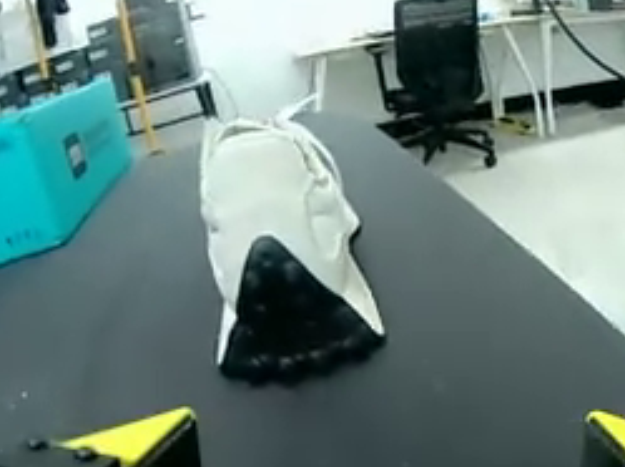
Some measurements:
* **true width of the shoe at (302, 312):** 2.8 in.
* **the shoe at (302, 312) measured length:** 5.0 in.
